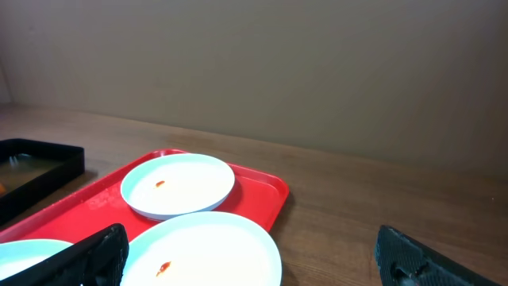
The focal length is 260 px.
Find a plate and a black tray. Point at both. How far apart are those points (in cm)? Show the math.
Plate: pixel (180, 183), depth ≈ 44.8 cm
Black tray: pixel (21, 198), depth ≈ 36.5 cm
Difference across the image ≈ 20.5 cm
Depth difference = 44.8 − 36.5 = 8.3 cm
Straight-line distance = √(difference across the image² + depth difference²) = √(20.5² + 8.3²) = 22.1 cm
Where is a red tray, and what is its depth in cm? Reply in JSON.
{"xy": [94, 207], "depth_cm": 38.6}
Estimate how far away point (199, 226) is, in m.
0.337
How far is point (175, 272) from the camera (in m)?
0.284
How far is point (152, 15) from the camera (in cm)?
61.4
